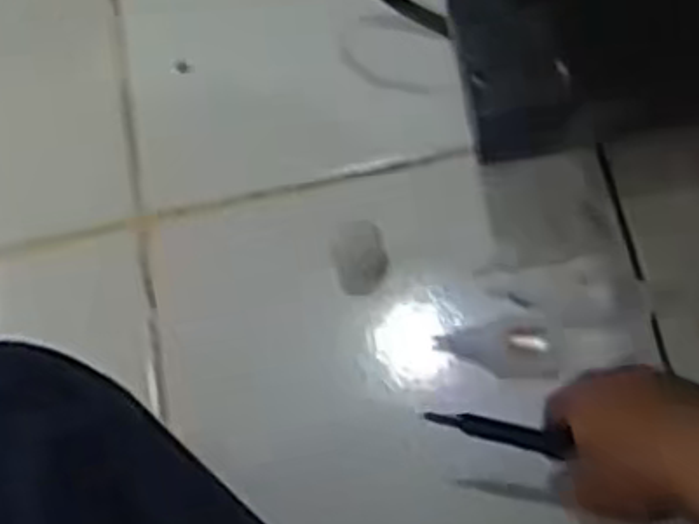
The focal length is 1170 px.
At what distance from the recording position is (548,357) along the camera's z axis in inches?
26.70

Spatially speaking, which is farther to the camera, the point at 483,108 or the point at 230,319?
the point at 230,319

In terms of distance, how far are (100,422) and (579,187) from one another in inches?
13.82

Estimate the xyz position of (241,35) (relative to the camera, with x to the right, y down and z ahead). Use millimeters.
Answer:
(-74, -157, 814)

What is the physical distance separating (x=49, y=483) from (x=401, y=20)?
0.409 metres

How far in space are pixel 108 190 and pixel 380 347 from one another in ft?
0.707

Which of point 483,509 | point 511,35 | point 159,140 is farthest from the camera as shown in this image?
point 159,140

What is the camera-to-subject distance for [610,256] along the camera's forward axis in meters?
0.716

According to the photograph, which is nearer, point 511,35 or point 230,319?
point 511,35

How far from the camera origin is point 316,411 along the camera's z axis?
29.31 inches

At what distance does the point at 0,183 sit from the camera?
2.642 feet

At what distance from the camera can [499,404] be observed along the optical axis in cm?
69.1

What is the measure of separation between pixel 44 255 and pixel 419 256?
9.91 inches

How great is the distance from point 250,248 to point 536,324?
0.191 metres

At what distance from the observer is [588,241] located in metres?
0.721

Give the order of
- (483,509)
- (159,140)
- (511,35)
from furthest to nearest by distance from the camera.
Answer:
1. (159,140)
2. (483,509)
3. (511,35)

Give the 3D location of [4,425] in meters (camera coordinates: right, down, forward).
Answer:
(-0.134, 0.064, 0.483)

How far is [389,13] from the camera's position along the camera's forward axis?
30.50 inches

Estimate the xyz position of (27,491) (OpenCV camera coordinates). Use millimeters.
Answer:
(-124, 88, 478)

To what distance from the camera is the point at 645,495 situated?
51.1 cm

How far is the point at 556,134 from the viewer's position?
0.634 metres

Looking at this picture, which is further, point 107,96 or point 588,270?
point 107,96

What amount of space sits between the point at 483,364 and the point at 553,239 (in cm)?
9.4
